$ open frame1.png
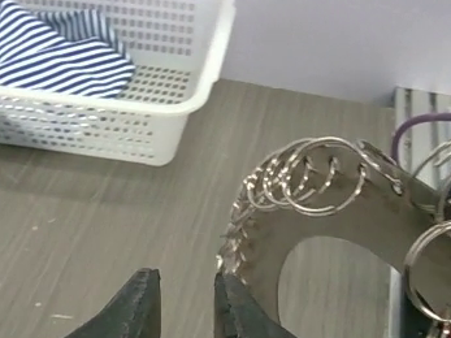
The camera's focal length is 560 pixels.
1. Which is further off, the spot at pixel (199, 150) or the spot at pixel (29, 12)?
spot at pixel (29, 12)
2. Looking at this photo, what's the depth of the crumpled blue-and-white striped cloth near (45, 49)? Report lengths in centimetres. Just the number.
64.6
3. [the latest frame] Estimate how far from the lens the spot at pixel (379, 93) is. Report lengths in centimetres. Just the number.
74.1
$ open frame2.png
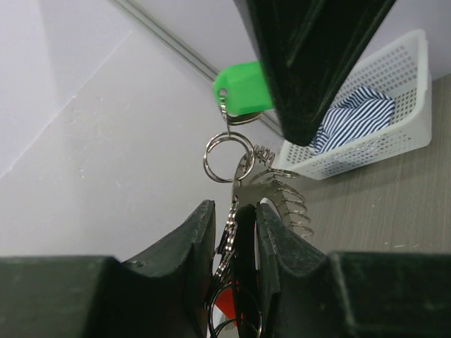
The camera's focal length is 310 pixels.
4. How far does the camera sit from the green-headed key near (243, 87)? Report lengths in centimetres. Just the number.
13.5
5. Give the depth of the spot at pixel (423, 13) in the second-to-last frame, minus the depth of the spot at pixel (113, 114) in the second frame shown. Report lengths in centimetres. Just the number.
-10.2
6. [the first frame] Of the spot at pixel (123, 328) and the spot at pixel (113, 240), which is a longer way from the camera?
spot at pixel (113, 240)
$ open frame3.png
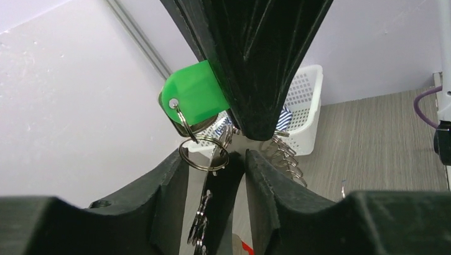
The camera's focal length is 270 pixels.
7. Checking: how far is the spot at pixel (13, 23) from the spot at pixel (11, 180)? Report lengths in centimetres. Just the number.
37.0
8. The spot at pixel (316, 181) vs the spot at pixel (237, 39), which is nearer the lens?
spot at pixel (237, 39)
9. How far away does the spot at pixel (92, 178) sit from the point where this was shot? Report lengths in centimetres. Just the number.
72.3
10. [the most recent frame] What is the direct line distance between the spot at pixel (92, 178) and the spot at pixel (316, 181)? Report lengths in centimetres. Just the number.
57.5
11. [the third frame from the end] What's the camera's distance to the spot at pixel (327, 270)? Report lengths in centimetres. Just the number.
51.2
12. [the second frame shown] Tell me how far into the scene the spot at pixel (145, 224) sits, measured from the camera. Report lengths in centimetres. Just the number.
75.1
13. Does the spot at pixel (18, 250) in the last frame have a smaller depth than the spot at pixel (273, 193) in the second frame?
Yes
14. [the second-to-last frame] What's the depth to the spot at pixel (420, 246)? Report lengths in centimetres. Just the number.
44.7
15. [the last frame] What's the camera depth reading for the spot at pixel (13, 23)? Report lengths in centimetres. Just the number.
62.2
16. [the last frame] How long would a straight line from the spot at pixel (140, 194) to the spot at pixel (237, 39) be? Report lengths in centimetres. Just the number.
6.2
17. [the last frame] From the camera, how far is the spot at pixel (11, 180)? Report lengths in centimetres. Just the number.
58.9
